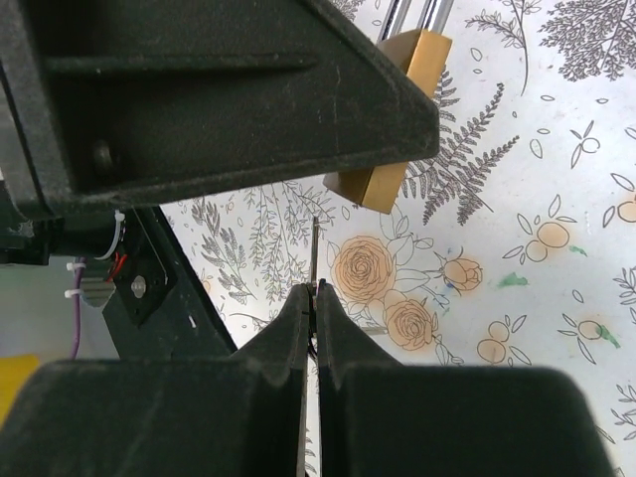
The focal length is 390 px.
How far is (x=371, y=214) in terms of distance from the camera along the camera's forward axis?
22.8 cm

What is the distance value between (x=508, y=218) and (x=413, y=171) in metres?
0.055

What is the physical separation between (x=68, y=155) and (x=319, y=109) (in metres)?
0.049

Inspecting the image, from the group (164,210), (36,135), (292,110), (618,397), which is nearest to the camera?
(36,135)

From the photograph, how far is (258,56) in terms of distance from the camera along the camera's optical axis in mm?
76

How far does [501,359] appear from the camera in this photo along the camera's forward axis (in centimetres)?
18.4

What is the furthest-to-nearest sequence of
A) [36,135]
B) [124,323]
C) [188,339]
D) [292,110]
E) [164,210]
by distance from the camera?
[124,323] > [164,210] > [188,339] > [292,110] > [36,135]

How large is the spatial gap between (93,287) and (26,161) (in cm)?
39.9

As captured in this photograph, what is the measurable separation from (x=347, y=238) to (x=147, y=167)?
0.165 metres

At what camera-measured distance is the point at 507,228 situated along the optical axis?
0.186 meters

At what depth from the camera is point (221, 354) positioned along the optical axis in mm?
295

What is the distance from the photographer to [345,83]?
8.5cm

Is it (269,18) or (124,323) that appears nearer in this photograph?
(269,18)

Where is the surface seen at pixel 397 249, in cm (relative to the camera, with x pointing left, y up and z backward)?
(-4.4, -0.4, -21.7)

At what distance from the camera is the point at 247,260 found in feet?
0.924

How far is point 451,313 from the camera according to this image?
19.8 centimetres

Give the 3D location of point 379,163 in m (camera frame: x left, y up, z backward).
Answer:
(-0.014, 0.019, -0.091)

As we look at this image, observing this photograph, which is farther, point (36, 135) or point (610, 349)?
point (610, 349)

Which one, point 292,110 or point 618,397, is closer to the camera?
point 292,110

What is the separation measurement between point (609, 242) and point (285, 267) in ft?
0.577

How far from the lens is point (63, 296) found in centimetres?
45.2

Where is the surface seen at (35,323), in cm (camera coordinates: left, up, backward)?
(36.1, -10.3, -49.3)

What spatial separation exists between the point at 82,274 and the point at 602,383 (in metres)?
0.458
